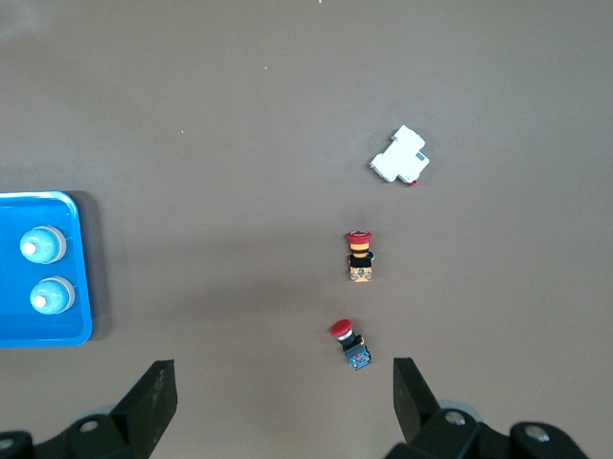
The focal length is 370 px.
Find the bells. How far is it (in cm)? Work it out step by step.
Position in the image: (42, 245)
Edge pixels: (40, 227), (46, 263)
Apparent span = √((46 - 40)² + (263 - 227)²) = 36 px
Actual span ≈ 6.0 cm
Depth = focal length × actual span / apparent span = 370 × 6.0 / 36 = 61.7 cm
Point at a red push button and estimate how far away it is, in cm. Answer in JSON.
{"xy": [351, 344], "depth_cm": 60.7}
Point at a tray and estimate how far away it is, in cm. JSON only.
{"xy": [38, 335], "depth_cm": 64.4}
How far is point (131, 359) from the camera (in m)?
0.655
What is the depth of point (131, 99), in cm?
59.4
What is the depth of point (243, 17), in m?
0.567
